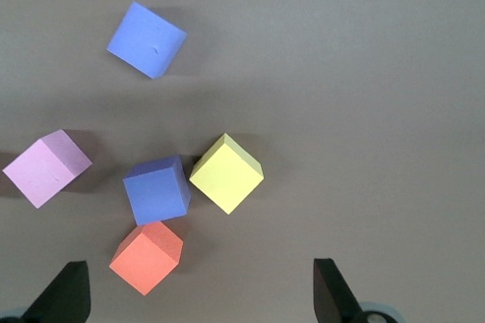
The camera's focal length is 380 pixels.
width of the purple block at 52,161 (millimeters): 79
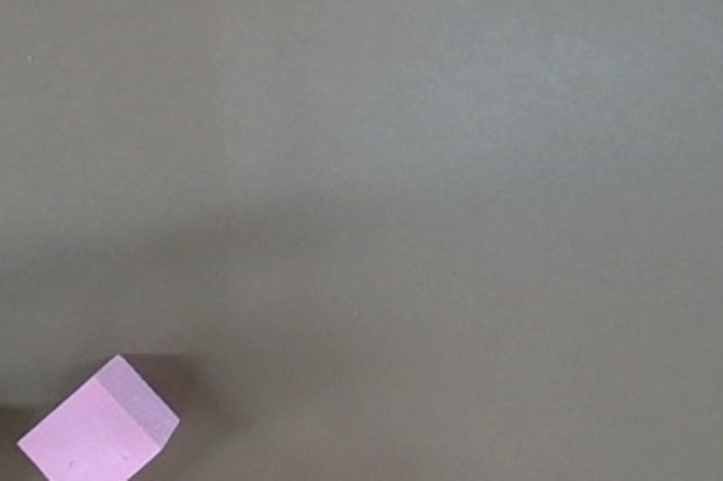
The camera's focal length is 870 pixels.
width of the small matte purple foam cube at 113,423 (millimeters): 75
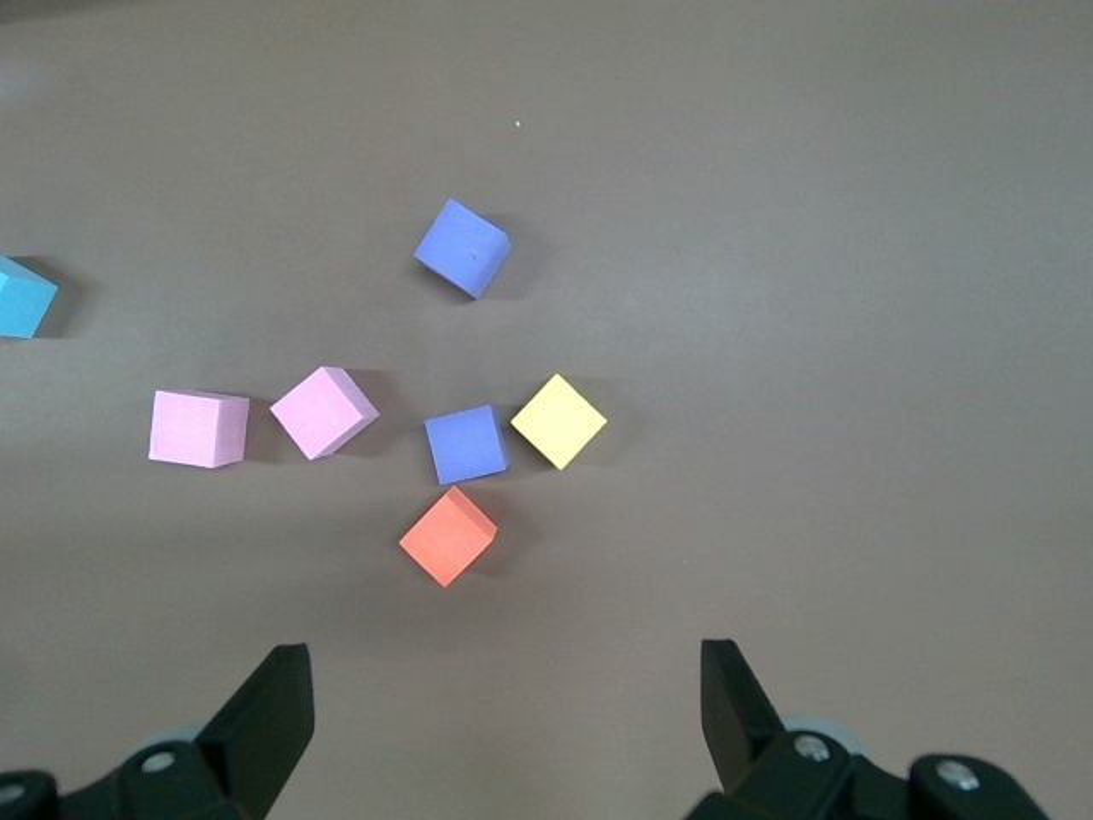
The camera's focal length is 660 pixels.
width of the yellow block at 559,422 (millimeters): 61
